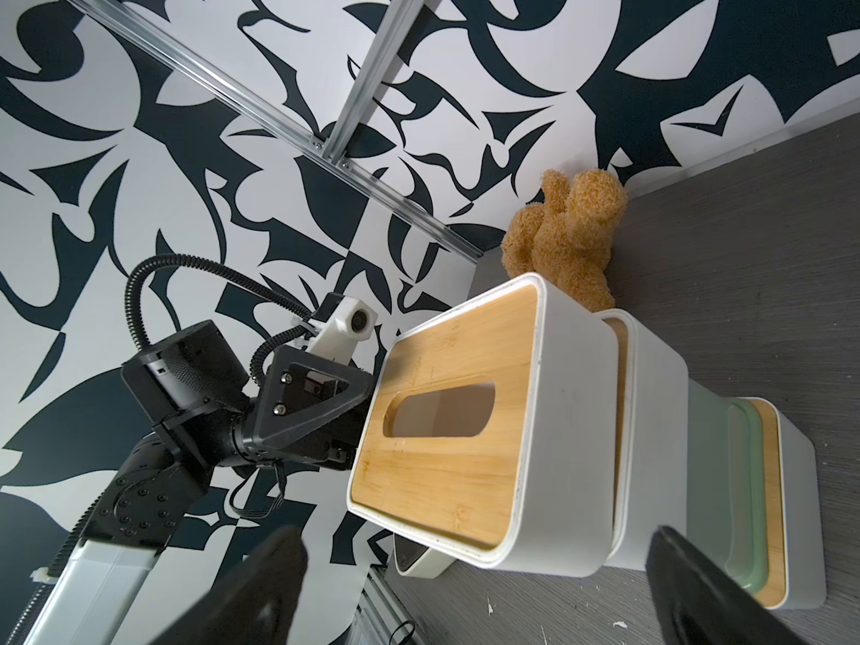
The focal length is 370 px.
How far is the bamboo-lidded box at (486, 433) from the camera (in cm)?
15.8
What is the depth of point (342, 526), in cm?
78.4
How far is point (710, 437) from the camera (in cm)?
22.7
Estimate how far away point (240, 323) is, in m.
0.697
